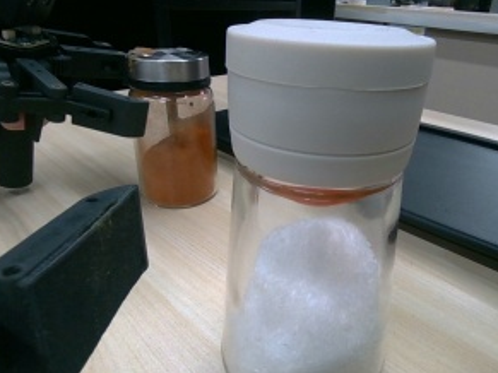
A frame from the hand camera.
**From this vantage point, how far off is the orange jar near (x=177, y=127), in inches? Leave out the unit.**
10.2

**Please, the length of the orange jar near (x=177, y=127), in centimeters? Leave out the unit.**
11.6

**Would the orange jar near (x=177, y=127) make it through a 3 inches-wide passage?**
yep

